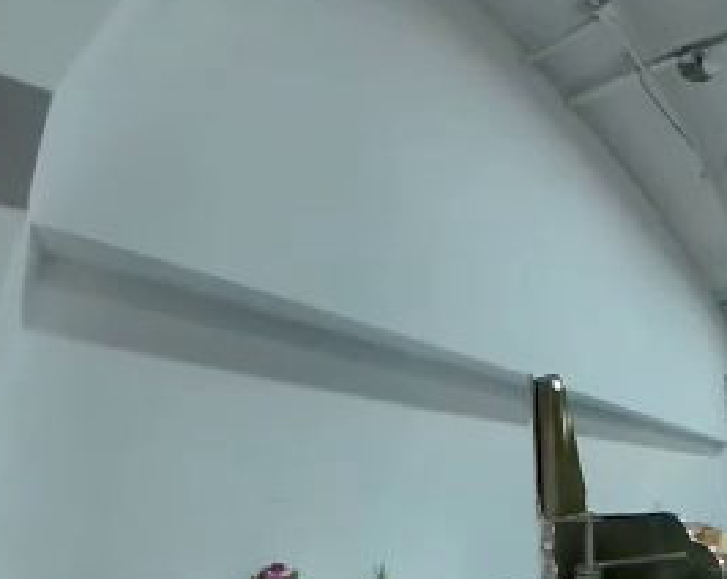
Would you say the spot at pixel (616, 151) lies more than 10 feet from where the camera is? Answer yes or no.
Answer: no
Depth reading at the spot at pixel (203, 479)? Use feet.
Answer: about 3.1 feet
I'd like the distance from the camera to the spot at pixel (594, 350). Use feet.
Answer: about 5.4 feet
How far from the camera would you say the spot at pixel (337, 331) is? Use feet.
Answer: about 3.9 feet
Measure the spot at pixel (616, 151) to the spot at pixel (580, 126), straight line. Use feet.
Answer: about 1.4 feet
